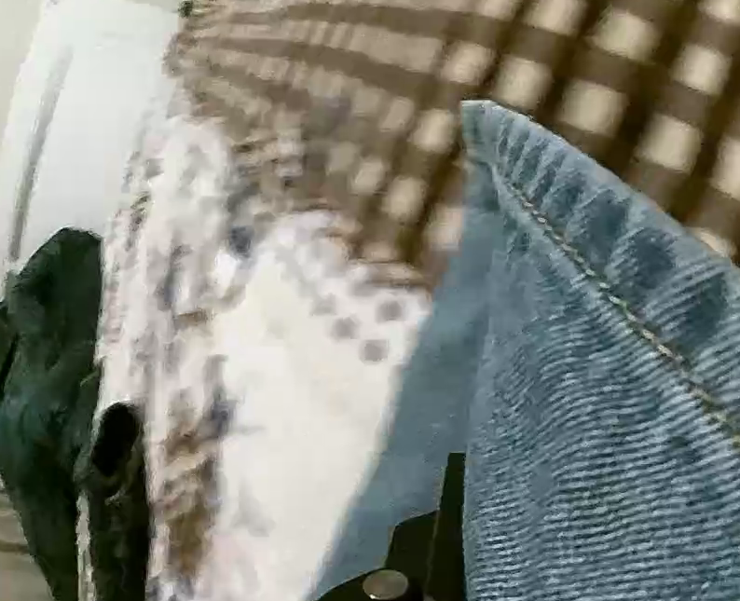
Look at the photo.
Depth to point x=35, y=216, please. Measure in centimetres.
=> 193.0cm
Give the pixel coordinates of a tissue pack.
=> not in this picture
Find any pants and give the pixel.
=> x=642, y=400
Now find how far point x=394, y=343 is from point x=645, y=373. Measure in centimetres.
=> 17.1cm
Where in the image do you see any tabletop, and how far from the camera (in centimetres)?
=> tabletop not found
